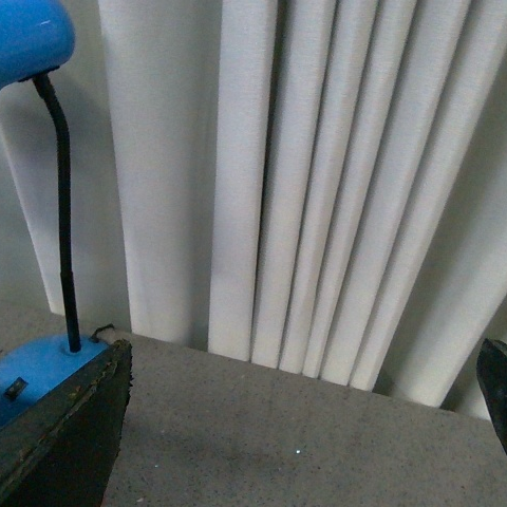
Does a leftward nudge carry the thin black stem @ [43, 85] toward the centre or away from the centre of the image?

Away from the centre

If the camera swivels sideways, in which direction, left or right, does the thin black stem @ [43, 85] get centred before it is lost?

Left

